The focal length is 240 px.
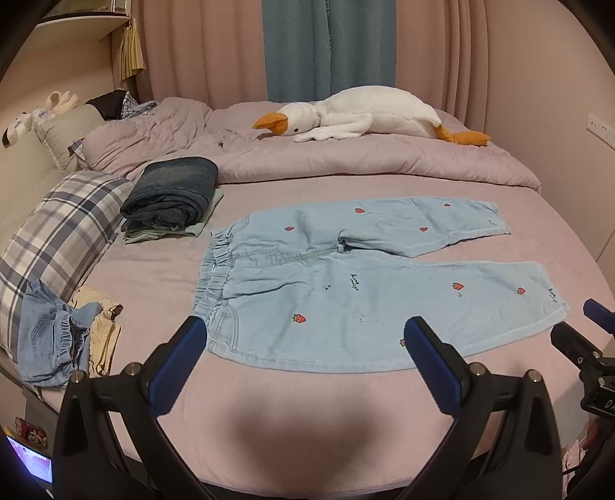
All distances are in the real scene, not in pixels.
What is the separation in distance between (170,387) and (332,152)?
1.849 ft

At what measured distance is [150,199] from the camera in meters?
0.38

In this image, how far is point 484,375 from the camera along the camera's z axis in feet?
0.18

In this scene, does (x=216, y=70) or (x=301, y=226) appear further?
(x=216, y=70)

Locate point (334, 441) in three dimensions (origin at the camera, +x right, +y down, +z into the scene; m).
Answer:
(0.025, 0.177, 0.165)

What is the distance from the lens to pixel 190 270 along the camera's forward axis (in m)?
0.36

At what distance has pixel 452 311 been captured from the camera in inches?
9.67

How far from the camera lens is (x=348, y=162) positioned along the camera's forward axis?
534 mm

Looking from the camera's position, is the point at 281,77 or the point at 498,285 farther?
the point at 281,77

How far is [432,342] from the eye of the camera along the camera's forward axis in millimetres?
81

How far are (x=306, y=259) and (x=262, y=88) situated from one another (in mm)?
1146

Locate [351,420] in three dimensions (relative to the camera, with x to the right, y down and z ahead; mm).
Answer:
(42, 162, 179)

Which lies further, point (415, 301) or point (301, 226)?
point (301, 226)

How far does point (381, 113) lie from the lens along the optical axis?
2.030 ft

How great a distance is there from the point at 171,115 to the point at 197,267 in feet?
2.37

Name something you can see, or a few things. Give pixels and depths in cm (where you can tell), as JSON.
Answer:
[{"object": "plaid pillow", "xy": [57, 239]}, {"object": "plush goose", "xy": [364, 115]}, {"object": "bunched duvet", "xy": [345, 161], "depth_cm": 53.3}]

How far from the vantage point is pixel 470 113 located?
3.176 feet

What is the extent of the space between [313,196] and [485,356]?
16.91 inches
